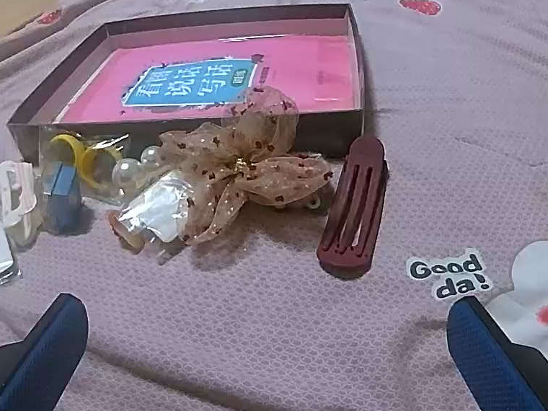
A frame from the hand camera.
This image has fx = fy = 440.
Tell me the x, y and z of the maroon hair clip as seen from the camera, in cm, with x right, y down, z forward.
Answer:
(4.5, 4.2, 25.4)
